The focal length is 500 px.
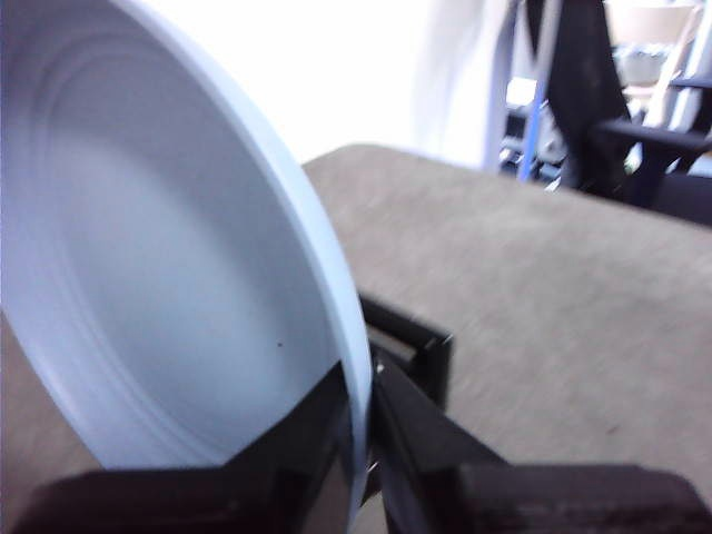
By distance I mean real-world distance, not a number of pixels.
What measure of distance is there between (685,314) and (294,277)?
0.486m

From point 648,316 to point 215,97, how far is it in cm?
50.0

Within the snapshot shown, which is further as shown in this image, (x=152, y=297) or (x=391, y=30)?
(x=391, y=30)

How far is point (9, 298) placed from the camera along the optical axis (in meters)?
0.192

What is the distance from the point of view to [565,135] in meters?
1.303

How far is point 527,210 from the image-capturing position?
0.662 m

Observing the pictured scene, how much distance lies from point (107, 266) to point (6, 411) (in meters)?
0.319

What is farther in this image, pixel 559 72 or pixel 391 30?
pixel 559 72

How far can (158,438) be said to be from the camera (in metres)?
0.190

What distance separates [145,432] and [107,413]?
0.057 ft

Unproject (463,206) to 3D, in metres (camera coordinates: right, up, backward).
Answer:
(0.133, 0.082, -0.677)

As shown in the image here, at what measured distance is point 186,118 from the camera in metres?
0.127

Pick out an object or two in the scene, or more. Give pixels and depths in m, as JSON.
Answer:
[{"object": "blue plate", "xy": [146, 256], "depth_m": 0.163}]

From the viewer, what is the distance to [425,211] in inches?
26.23

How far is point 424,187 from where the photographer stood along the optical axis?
72.7 cm

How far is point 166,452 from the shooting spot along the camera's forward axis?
0.189 meters

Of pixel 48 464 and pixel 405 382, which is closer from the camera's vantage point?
pixel 405 382

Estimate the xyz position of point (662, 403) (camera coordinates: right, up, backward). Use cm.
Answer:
(23.3, -10.6, -39.8)
